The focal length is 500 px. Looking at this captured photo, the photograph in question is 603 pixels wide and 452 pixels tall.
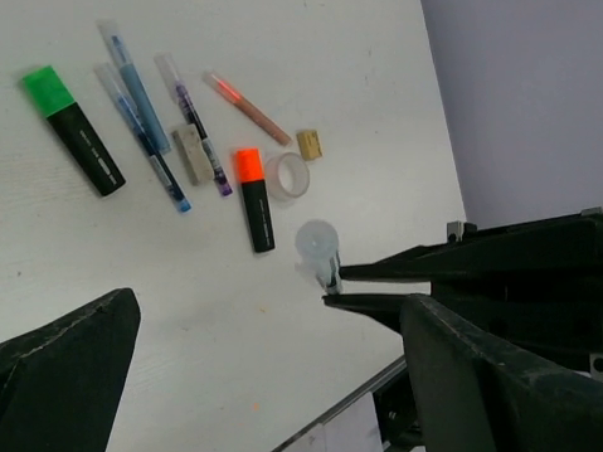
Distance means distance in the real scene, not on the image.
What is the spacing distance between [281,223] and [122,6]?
256 millimetres

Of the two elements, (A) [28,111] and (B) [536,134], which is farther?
(B) [536,134]

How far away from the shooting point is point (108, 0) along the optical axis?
425 millimetres

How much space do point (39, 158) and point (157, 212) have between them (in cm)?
10.6

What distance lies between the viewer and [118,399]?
134mm

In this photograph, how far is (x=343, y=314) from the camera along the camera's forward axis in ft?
1.950

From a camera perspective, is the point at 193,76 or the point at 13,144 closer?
the point at 13,144

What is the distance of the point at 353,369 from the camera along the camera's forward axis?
59.6 cm

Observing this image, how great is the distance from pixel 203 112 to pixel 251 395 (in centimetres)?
28.4

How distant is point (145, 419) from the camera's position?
40.9cm

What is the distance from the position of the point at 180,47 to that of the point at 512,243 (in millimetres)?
369

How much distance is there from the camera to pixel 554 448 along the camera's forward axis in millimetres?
65

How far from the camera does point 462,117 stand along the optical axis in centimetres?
84.0

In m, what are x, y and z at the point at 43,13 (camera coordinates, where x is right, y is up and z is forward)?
(-0.203, 0.167, 0.385)

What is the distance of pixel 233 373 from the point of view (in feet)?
1.563

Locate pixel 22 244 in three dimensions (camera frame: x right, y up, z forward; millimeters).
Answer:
(-207, -14, 357)

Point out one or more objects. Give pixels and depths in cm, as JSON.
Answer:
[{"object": "orange-capped highlighter", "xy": [254, 198], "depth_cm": 50.0}, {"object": "purple pen", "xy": [189, 105], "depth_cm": 46.5}, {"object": "grey block", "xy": [191, 158], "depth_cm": 45.7}, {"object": "pink pen", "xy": [247, 110], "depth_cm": 51.4}, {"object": "green-capped highlighter", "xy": [74, 129], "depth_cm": 37.8}, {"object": "tan block", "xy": [307, 145], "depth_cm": 56.5}]

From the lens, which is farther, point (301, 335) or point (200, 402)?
point (301, 335)
